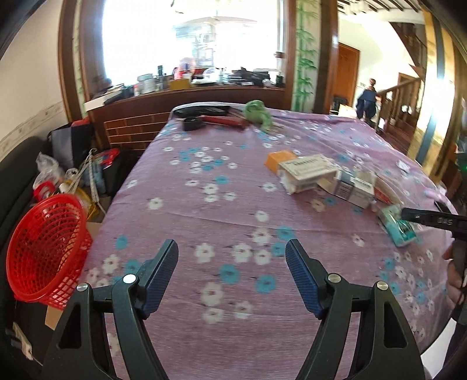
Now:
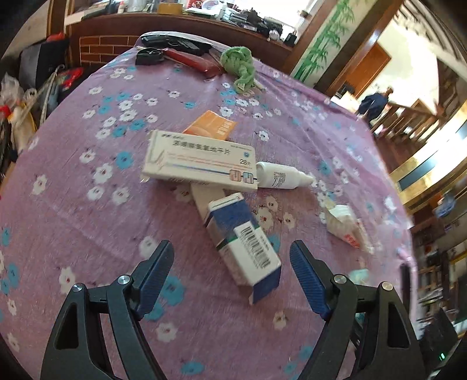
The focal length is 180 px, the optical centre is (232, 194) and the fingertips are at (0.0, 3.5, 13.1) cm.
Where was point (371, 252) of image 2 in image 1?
[401, 198]
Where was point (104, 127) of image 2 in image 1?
[194, 167]
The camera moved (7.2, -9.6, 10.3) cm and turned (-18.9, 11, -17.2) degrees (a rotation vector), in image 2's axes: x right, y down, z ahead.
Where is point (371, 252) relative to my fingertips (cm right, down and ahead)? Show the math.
In image 1: (401, 198)
Lens distortion: large, but it mostly cancels out here
Corrected for the turn = (401, 198) rotated by (18.9, -11, 17.2) degrees = (347, 181)
Disparity in y = 181 - 252 = -71 px
Pixels from centre = 181 - 194 = -13 px
Depth = (focal length * move down - pixels from centre * move ahead) / disparity = (180 * (-9.6) - (-13) * 10.3) / (-71) = (-1728 - (-133.9)) / (-71) = -1594.1 / (-71) = 22.5 cm
Right of the camera ~ 23.7 cm
Down from the camera ~ 9.9 cm
Offset = (right, down, depth) - fingertips = (23.7, 9.9, 22.5) - (0.0, 3.5, 13.1) = (23.7, 6.4, 9.4) cm
Is that point where the fingertips would close? no
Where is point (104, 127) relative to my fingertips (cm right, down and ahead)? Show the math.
In image 1: (194, 167)
Lens distortion: too large to triangulate
Depth ~ 18.3 cm
Right of the camera ~ -17.0 cm
Down from the camera ~ -9.0 cm
Offset = (right, down, depth) - fingertips = (-17.0, -9.0, 18.3) - (0.0, 3.5, 13.1) = (-17.0, -12.5, 5.2) cm
Is that point where the fingertips would close? no
